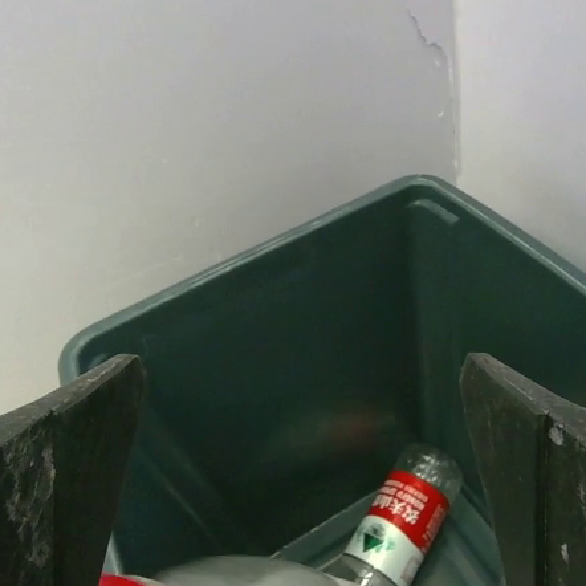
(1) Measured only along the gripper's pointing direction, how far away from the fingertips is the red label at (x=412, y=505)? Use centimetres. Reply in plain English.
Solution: In the pointing direction, the distance still to close between the jaws and the red label at (x=412, y=505) is 8.7 cm.
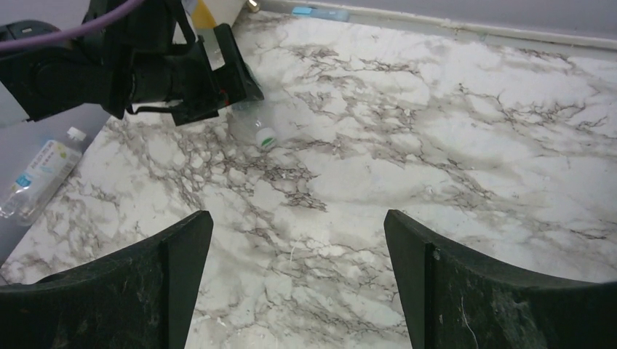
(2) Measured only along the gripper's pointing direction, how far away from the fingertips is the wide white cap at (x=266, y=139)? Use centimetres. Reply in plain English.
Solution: In the pointing direction, the distance still to close between the jaws and the wide white cap at (x=266, y=139) is 29.1 cm.
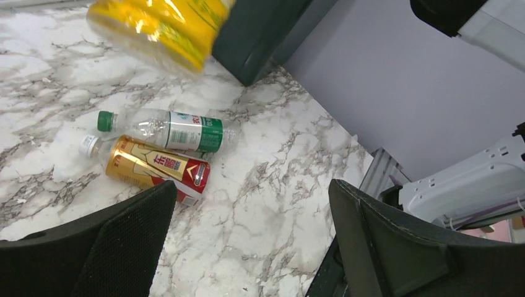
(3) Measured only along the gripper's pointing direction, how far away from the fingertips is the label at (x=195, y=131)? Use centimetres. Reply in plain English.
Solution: In the pointing direction, the distance still to close between the jaws and the label at (x=195, y=131) is 23.4 cm.
